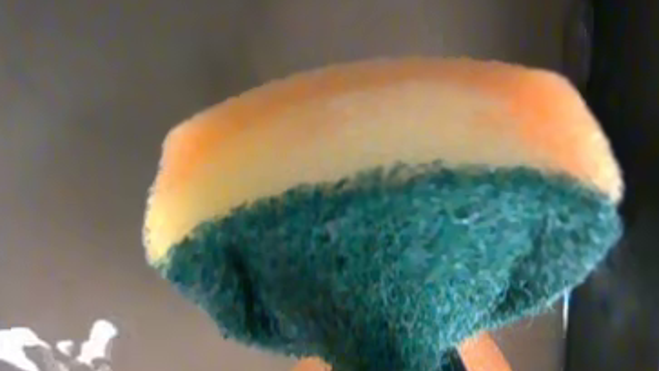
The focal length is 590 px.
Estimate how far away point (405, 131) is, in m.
0.067
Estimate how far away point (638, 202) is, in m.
0.135
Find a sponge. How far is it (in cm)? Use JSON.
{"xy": [380, 213], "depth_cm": 6.5}
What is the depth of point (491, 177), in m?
0.065
